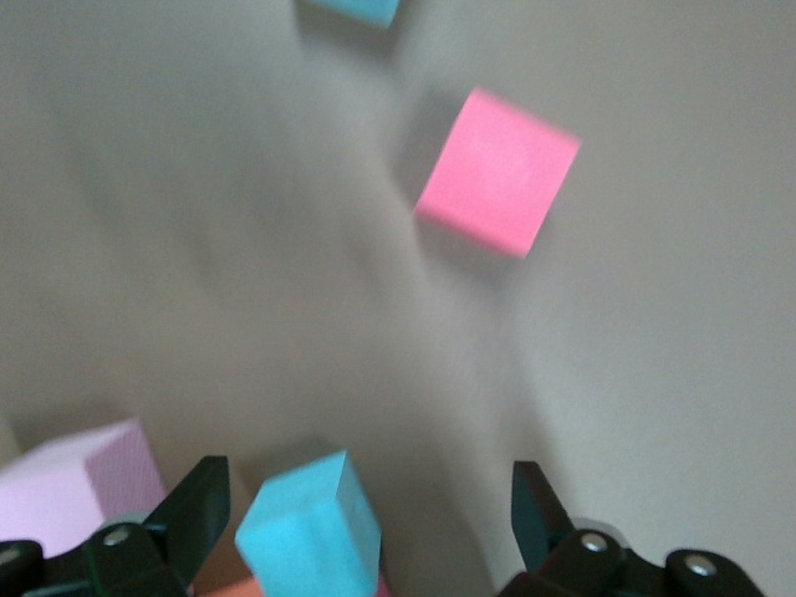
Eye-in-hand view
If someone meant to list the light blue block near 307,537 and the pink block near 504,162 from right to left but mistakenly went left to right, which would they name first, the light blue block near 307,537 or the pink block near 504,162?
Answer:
the light blue block
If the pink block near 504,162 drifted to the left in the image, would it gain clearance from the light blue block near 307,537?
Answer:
no
